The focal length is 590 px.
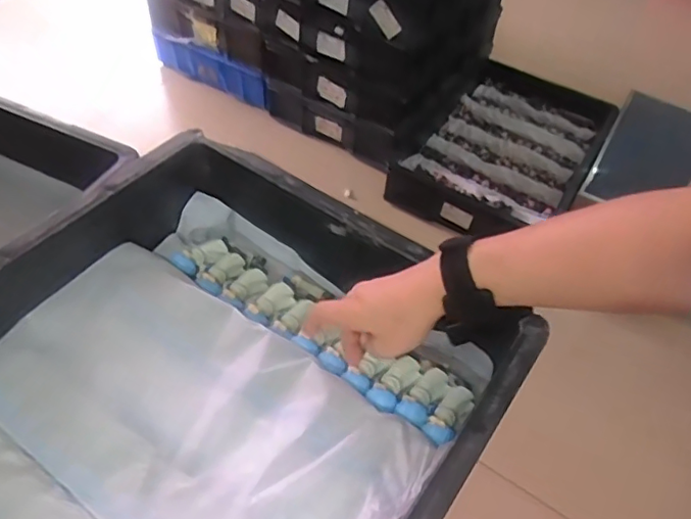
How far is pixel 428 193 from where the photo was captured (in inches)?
52.58

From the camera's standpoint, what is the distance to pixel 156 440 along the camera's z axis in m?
0.46

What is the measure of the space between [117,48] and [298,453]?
65.35 inches

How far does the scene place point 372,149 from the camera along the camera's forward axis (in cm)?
142.9

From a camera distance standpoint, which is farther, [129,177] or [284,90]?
[284,90]

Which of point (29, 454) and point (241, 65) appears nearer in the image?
point (29, 454)

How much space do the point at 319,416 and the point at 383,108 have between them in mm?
1058

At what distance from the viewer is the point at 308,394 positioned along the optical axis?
481 mm

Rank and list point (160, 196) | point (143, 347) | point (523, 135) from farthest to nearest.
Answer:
point (523, 135)
point (160, 196)
point (143, 347)

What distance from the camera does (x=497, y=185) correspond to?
1.37 m

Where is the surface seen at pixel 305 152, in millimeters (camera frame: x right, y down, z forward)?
(-103, -277, 1548)

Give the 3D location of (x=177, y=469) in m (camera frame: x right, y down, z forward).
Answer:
(-0.125, 0.156, 0.447)

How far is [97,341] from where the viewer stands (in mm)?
507

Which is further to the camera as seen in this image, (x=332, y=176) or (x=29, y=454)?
(x=332, y=176)

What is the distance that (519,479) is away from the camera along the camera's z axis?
995 mm

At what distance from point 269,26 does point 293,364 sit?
1.13 meters

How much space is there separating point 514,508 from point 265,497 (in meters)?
0.71

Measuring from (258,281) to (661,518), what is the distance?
2.595 feet

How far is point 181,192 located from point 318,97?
897mm

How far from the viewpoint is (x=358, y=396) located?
49.1 centimetres

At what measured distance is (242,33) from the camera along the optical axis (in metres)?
1.49

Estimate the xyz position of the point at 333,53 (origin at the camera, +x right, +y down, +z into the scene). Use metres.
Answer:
(-0.027, -0.470, 1.359)

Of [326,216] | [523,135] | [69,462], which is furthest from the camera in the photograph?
[523,135]
